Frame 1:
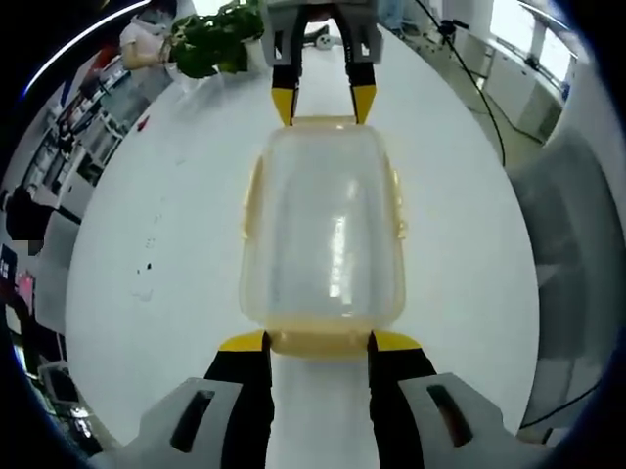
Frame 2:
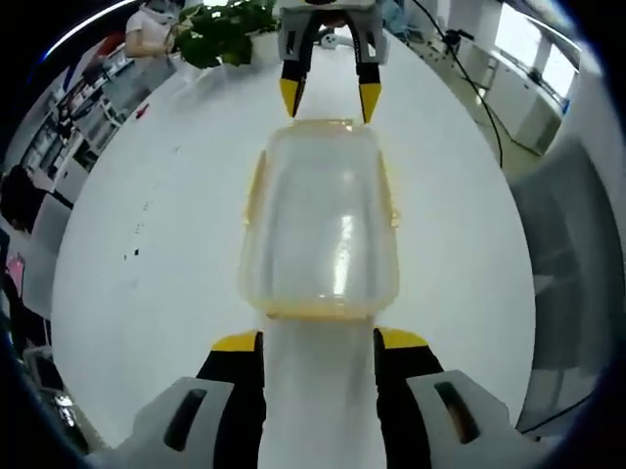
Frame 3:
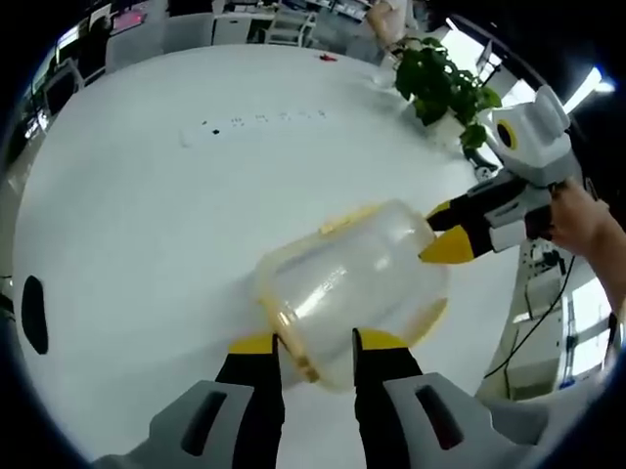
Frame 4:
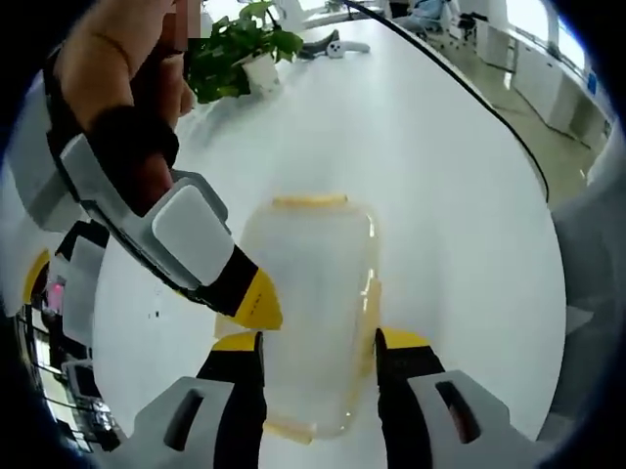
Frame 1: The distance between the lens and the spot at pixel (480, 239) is 21 cm.
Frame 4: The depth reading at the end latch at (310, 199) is 25 cm.
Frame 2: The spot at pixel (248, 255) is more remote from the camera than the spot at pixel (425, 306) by 3 cm.
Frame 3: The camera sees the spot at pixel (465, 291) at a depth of 28 cm.
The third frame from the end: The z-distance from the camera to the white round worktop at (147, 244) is 23 cm.
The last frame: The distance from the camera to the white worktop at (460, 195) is 19 cm.
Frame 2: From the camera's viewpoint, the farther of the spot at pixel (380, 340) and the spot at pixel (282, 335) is the spot at pixel (282, 335).
